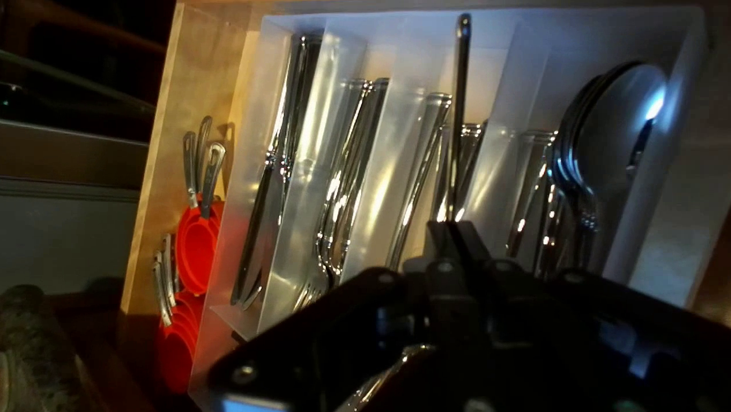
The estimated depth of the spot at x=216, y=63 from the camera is 451 mm.
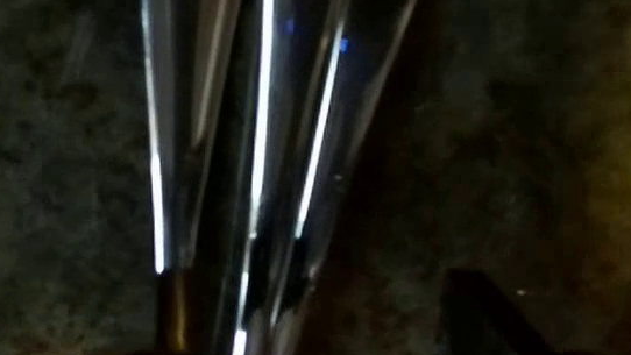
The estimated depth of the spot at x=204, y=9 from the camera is 167 mm.
